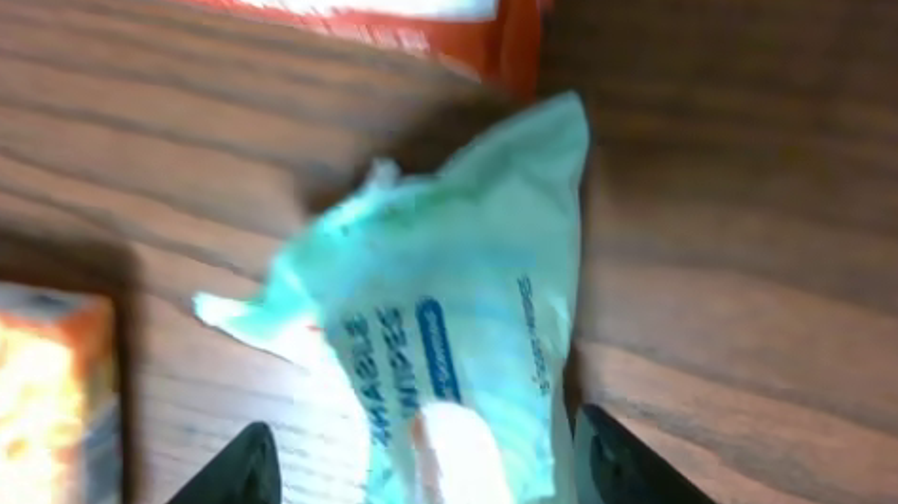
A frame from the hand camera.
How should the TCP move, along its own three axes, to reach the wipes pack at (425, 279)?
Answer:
0.3 centimeters to the right / 2.0 centimeters up / 2.3 centimeters forward.
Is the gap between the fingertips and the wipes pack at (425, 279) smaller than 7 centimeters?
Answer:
Yes.
